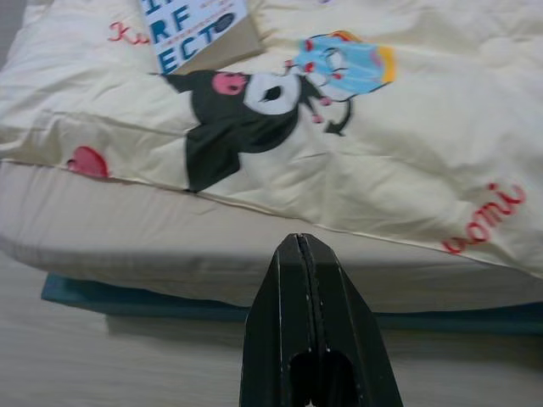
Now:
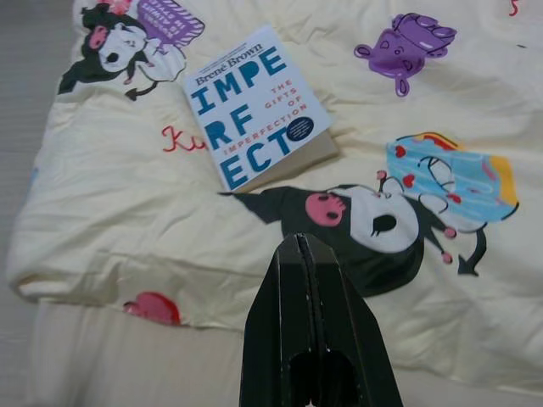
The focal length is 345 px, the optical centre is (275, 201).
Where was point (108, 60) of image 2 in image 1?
out of view
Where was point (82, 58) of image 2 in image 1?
out of view
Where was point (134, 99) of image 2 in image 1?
out of view
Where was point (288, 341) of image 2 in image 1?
on the gripper
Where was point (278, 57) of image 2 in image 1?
out of view
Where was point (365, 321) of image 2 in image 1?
on the gripper
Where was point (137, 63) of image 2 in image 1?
out of view
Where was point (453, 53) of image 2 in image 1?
out of view
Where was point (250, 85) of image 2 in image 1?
out of view
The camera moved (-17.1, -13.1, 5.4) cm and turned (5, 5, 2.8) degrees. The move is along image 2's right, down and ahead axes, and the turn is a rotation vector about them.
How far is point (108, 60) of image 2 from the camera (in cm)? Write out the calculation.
Same point in image 1: out of view, so can't triangulate
Estimated depth ≈ 48.0 cm
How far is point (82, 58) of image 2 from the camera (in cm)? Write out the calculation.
Same point in image 1: out of view, so can't triangulate
Estimated depth ≈ 51.4 cm
